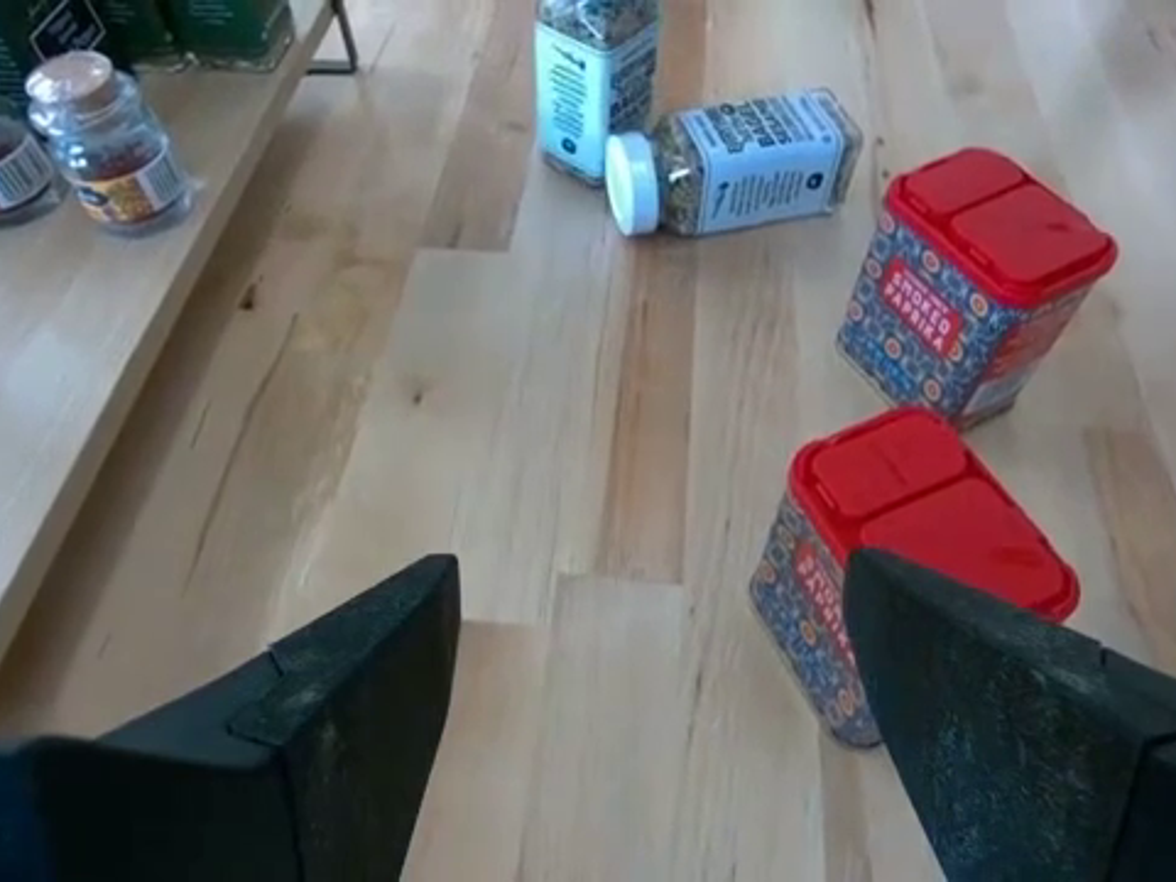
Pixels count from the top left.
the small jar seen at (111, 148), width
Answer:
The real-world width of the small jar seen at (111, 148) is close to 4.0 cm.
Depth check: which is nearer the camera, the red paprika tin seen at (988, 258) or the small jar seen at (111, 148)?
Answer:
Looking at the red paprika tin seen at (988, 258) and the small jar seen at (111, 148), the camera sits closer to the red paprika tin.
